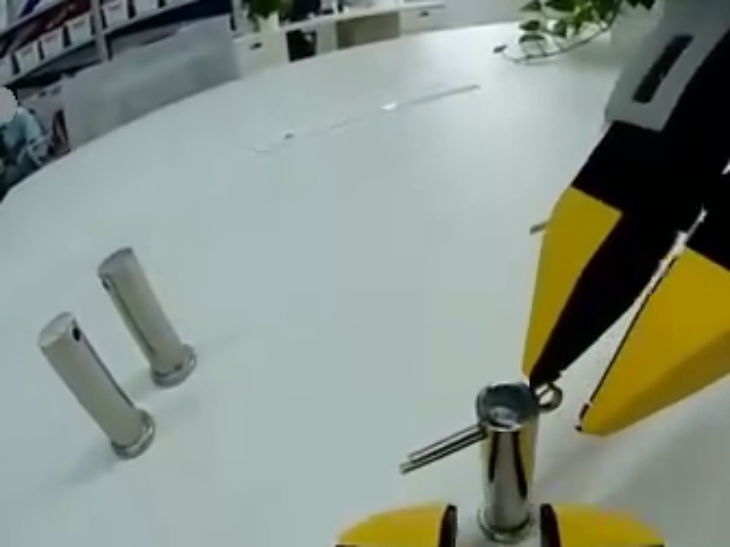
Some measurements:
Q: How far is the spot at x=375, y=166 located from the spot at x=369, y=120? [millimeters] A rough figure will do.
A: The distance from the spot at x=375, y=166 to the spot at x=369, y=120 is 138 mm.
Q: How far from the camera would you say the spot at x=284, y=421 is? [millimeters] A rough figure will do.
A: The estimated depth of the spot at x=284, y=421 from the camera is 178 mm.
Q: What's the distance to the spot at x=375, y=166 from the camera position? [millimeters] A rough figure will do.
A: The spot at x=375, y=166 sits 368 mm from the camera.
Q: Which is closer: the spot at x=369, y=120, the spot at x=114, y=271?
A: Of the spot at x=369, y=120 and the spot at x=114, y=271, the one in front from the camera's view is the spot at x=114, y=271.
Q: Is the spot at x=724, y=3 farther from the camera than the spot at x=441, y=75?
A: no
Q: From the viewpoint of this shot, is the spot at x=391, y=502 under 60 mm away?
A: no
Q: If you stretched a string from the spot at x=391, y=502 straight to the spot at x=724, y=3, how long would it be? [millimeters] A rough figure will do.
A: From the spot at x=391, y=502 to the spot at x=724, y=3 it is 183 mm.
